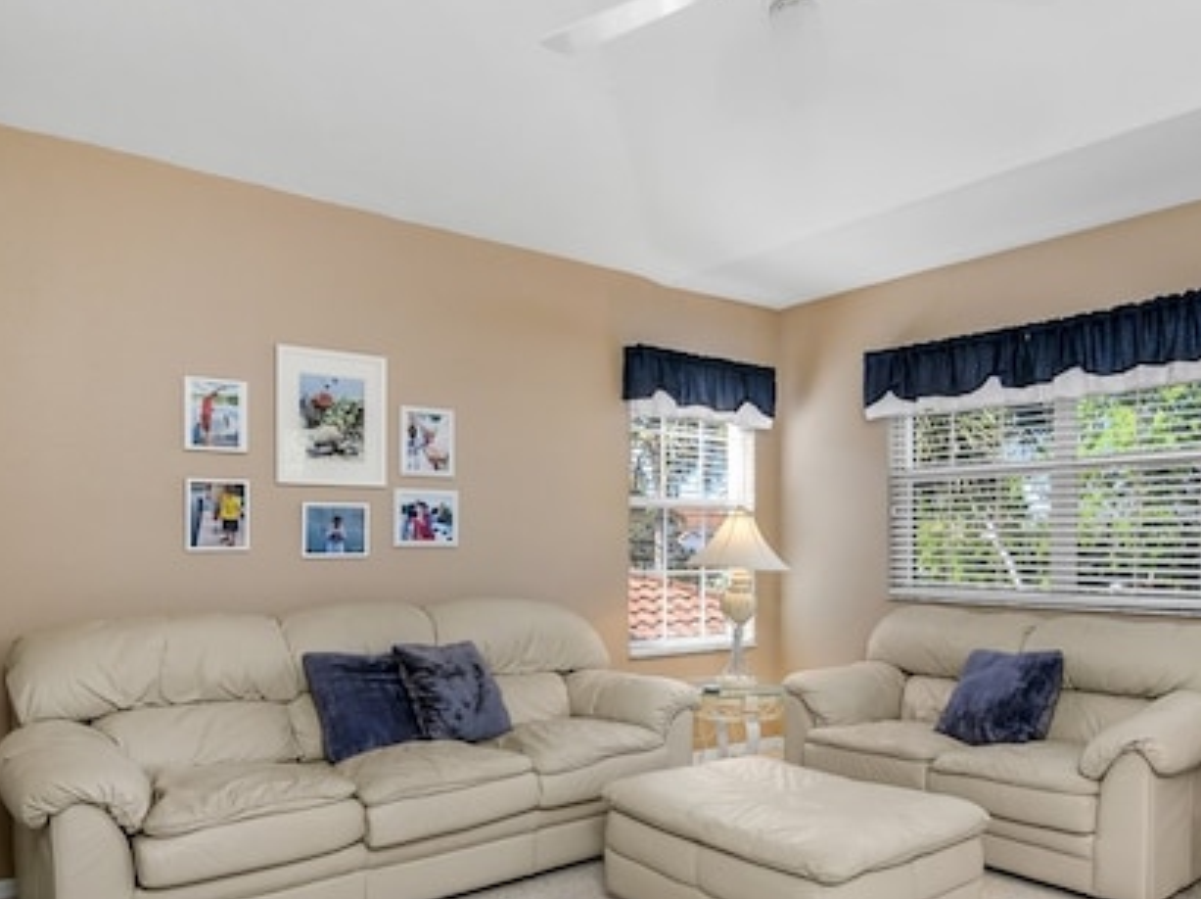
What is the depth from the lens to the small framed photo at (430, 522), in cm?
444.9
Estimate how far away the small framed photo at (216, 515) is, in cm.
387.1
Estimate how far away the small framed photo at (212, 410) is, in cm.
386.3
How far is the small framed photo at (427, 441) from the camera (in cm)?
444.1
